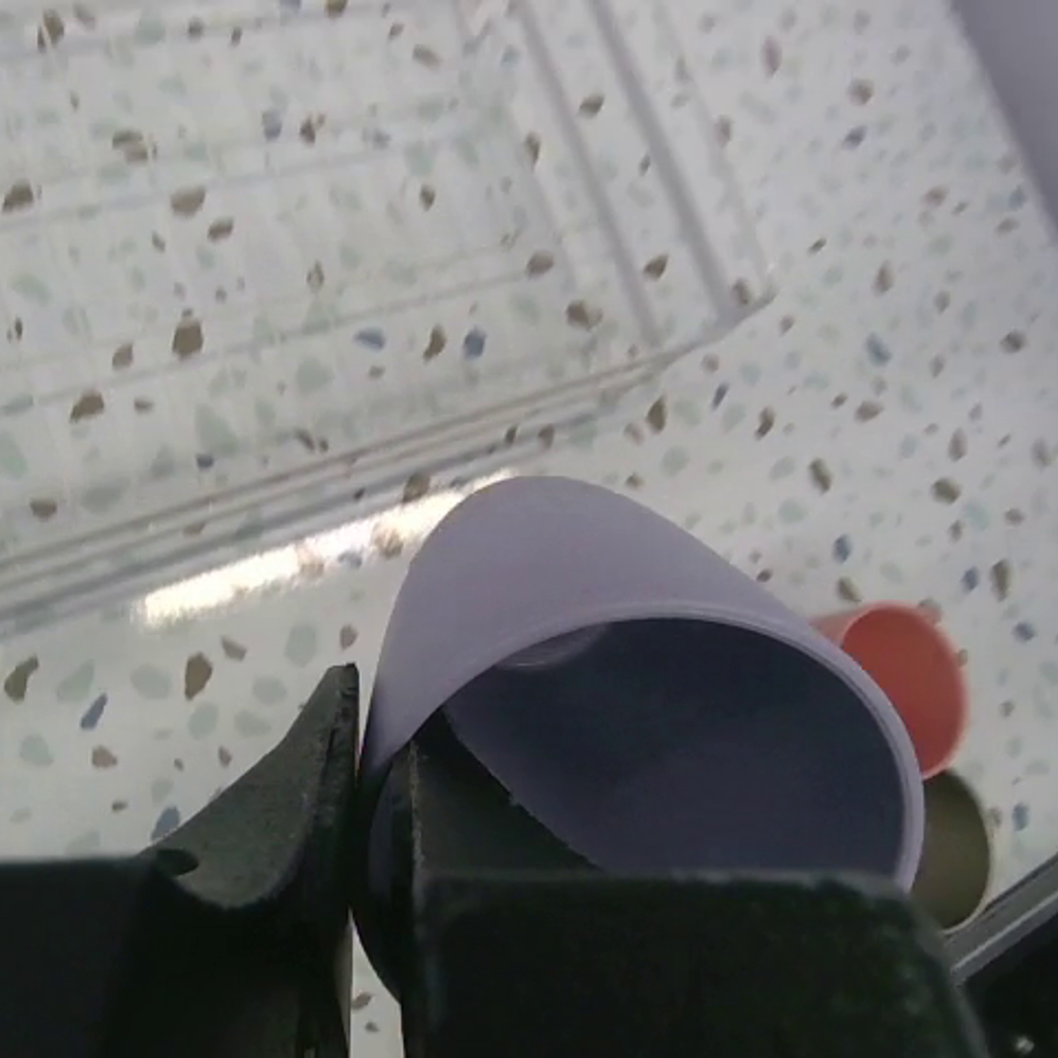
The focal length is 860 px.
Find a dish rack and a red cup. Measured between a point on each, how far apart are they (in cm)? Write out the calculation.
Dish rack: at (100, 287), depth ≈ 40.9 cm
Red cup: at (893, 640), depth ≈ 40.6 cm
Gap in the image plane ≈ 41.4 cm
Depth gap = 40.9 − 40.6 = 0.3 cm
Total distance = √(gap in the image plane² + depth gap²) = √(41.4² + 0.3²) = 41.4 cm
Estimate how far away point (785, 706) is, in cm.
14.6
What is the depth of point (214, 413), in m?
0.415
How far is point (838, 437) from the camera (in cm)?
52.8
